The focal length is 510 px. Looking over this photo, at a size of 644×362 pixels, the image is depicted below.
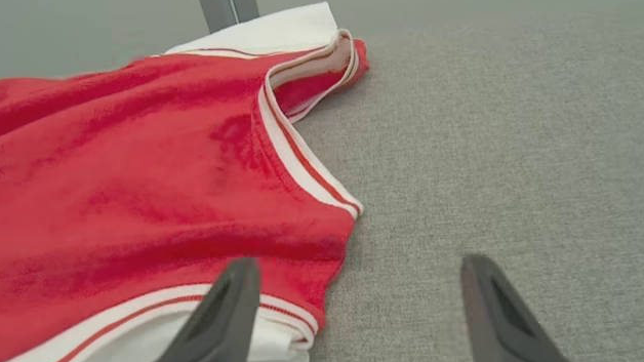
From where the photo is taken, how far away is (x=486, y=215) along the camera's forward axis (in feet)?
0.696

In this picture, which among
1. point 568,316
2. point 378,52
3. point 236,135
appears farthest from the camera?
point 378,52

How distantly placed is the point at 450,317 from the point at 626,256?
0.074 metres

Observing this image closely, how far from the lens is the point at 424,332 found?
0.572 ft

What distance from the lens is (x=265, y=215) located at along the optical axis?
8.39 inches

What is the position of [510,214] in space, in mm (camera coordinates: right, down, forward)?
(80, 14, 211)

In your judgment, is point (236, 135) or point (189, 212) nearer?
point (189, 212)

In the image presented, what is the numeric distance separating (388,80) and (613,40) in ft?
0.490

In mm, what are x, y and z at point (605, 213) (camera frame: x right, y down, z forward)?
(118, 14, 205)

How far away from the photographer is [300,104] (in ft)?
0.968

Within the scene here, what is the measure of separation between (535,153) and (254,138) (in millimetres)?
137

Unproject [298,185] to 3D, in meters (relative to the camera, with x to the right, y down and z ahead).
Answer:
(-0.010, 0.002, 0.229)

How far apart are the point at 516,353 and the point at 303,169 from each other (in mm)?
166

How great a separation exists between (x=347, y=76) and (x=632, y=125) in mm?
154

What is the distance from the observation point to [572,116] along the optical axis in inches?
10.27

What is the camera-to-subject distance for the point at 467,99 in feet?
0.934

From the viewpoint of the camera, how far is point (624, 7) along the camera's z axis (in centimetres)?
36.2

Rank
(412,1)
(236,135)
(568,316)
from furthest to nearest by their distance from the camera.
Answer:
(412,1) → (236,135) → (568,316)

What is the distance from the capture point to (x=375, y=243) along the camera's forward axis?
0.209 m

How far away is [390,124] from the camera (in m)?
0.276

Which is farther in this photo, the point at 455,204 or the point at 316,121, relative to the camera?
the point at 316,121

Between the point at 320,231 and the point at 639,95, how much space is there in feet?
0.645

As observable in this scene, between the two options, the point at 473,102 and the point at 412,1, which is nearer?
the point at 473,102
